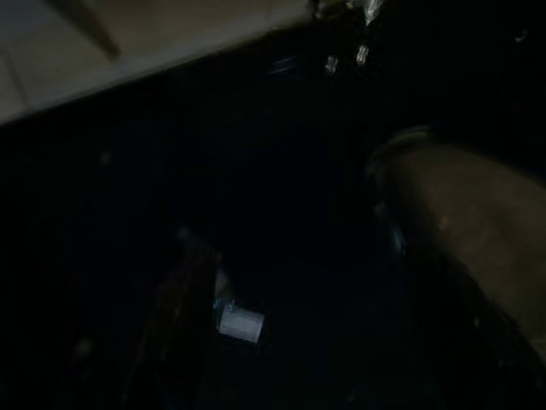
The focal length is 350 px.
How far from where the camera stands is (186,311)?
0.258 feet

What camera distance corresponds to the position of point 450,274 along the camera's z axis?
3.25 inches

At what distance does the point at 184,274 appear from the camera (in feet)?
0.28

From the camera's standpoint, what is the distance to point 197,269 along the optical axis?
0.09m

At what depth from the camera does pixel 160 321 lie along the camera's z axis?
0.07 m

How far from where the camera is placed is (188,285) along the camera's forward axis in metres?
0.08

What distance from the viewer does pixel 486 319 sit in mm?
71

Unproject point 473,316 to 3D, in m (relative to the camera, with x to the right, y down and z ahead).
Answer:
(0.041, 0.023, 0.072)

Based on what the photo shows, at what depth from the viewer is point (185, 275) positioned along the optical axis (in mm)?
85

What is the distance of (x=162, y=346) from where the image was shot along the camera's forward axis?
69 mm
